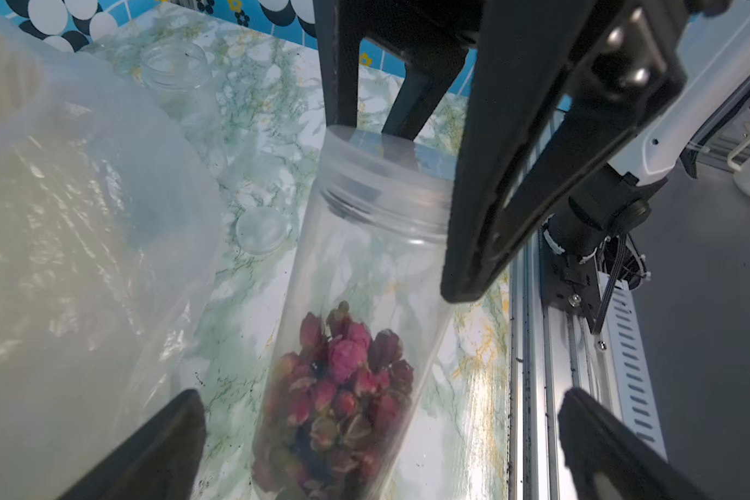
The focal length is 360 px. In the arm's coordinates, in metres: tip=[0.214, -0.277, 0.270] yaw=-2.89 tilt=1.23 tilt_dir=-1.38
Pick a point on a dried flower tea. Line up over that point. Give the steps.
Dried flower tea: pixel (338, 404)
Going straight down, the gripper lands at: (358, 443)
Gap right in the image ≈ -0.008 m
Gap up in the image ≈ 0.008 m
Image right, in the arm's axes = (cos(yaw), sin(yaw)) = (cos(-2.89), sin(-2.89)) = (-0.969, -0.249)
Image up, in the arm's axes = (-sin(yaw), cos(yaw)) = (0.249, -0.969)
Move = gap right × image right + gap up × image up = -0.008 × (-0.969, -0.249) + 0.008 × (0.249, -0.969) = (0.010, -0.006) m
New position = tip + move = (0.214, -0.277) + (0.010, -0.006) = (0.224, -0.283) m
Distance to move = √(0.010² + (-0.006)²) = 0.012 m
Already lined up (within 0.02 m)? 0.012 < 0.02, so yes
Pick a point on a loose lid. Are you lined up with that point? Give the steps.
Loose lid: pixel (261, 231)
Going straight down, the gripper lands at: (358, 443)
Gap right in the image ≈ -0.097 m
Gap up in the image ≈ 0.247 m
Image right, in the arm's axes = (cos(yaw), sin(yaw)) = (cos(-2.89), sin(-2.89)) = (-0.969, -0.249)
Image up, in the arm's axes = (-sin(yaw), cos(yaw)) = (0.249, -0.969)
Move = gap right × image right + gap up × image up = -0.097 × (-0.969, -0.249) + 0.247 × (0.249, -0.969) = (0.155, -0.215) m
New position = tip + move = (0.214, -0.277) + (0.155, -0.215) = (0.369, -0.492) m
Distance to move = √(0.155² + (-0.215)²) = 0.265 m
Lined up (within 0.02 m)? 0.265 ≥ 0.02, so no
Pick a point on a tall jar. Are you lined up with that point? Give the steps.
Tall jar: pixel (361, 289)
Going straight down, the gripper lands at: (358, 443)
Gap right in the image ≈ -0.005 m
Gap up in the image ≈ 0.028 m
Image right, in the arm's axes = (cos(yaw), sin(yaw)) = (cos(-2.89), sin(-2.89)) = (-0.969, -0.249)
Image up, in the arm's axes = (-sin(yaw), cos(yaw)) = (0.249, -0.969)
Move = gap right × image right + gap up × image up = -0.005 × (-0.969, -0.249) + 0.028 × (0.249, -0.969) = (0.012, -0.026) m
New position = tip + move = (0.214, -0.277) + (0.012, -0.026) = (0.226, -0.303) m
Distance to move = √(0.012² + (-0.026)²) = 0.029 m
Lined up (within 0.02 m)? 0.029 ≥ 0.02, so no
